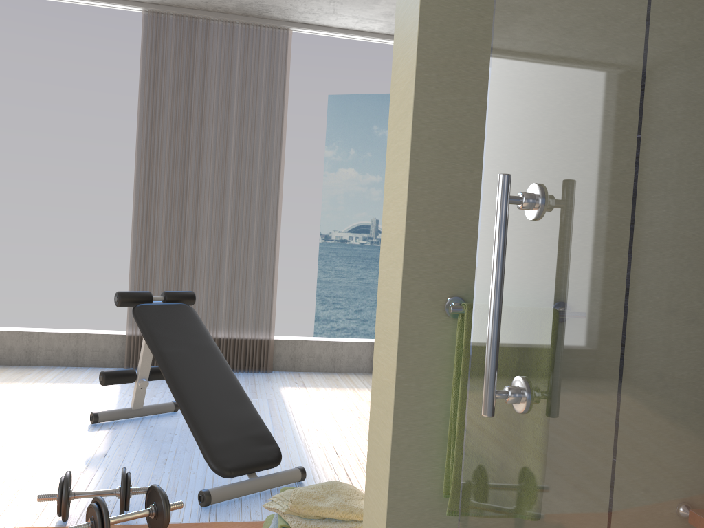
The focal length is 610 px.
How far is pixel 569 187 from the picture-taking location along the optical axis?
2.22 feet

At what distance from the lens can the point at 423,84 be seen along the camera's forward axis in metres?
1.22

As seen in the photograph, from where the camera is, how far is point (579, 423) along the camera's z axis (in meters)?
0.63

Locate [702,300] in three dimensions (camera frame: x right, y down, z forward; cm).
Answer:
(27, 3, 48)

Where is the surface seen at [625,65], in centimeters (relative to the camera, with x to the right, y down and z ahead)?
(27, -19, 59)

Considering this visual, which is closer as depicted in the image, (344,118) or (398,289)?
(398,289)

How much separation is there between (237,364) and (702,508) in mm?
4551

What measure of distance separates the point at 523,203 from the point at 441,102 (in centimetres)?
55

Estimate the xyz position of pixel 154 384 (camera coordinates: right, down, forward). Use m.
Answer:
(-1.39, 0.85, 4.28)

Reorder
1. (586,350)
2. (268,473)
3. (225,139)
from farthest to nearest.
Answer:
(225,139)
(268,473)
(586,350)

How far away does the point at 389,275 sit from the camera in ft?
4.34

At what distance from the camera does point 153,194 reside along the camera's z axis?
4.66 meters

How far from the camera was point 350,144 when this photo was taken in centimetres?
3551

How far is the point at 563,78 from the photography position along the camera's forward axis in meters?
0.70

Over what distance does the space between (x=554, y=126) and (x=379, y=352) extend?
766 mm

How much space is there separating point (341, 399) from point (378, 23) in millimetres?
2822

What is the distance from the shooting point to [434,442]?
4.12ft

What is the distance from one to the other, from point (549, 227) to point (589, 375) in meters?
0.18

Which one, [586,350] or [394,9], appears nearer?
[586,350]

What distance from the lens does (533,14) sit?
0.78 meters

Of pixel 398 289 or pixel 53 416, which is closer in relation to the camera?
pixel 398 289

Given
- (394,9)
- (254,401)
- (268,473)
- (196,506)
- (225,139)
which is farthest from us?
(225,139)

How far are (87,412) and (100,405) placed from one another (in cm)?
14
